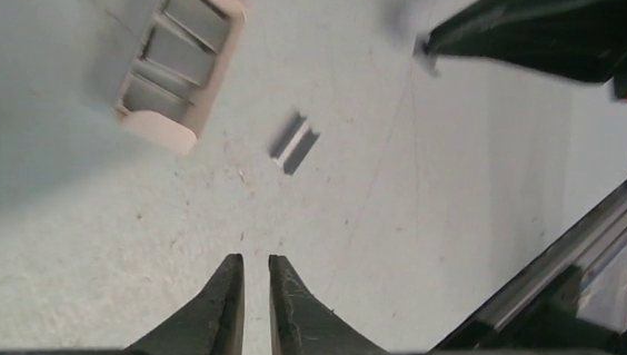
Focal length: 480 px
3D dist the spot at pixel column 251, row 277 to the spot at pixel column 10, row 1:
15cm
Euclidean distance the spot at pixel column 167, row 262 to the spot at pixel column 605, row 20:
21cm
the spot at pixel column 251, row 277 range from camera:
23cm
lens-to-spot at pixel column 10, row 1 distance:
14cm
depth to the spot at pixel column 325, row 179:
25cm
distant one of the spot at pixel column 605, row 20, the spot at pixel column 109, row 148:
the spot at pixel column 605, row 20
